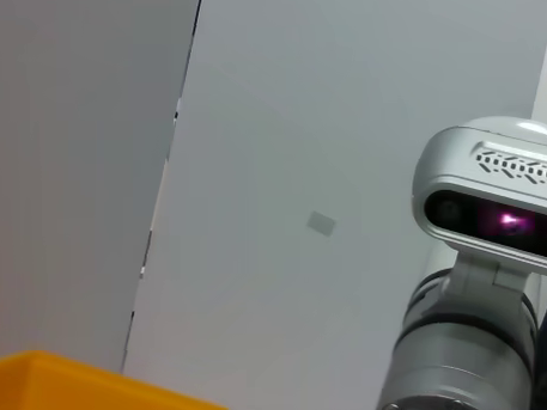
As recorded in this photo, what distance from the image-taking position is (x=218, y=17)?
2.800ft

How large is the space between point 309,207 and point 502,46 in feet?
0.915

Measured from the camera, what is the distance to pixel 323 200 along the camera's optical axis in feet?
2.742

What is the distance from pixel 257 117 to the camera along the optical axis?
847 mm

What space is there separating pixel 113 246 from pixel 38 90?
0.226 m

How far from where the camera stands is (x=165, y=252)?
34.03 inches

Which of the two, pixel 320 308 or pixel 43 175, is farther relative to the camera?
pixel 320 308

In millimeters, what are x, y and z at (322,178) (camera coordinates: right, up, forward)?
(56, 30, 836)

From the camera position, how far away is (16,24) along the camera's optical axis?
1.875 feet

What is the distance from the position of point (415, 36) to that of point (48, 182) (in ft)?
1.414

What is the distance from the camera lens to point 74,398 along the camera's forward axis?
59.2 cm

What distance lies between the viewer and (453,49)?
81.1 cm

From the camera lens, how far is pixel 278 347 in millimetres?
845

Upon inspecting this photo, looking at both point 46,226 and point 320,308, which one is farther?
point 320,308

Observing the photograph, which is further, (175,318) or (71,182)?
(175,318)

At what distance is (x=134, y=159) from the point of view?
792 mm

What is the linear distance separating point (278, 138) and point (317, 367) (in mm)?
267

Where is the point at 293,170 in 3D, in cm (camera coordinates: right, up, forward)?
(2.4, 4.0, 84.1)

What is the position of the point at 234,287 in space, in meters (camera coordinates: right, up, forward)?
(-0.046, -0.096, 0.853)

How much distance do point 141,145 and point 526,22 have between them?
1.455 feet

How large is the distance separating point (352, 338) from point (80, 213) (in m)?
0.333
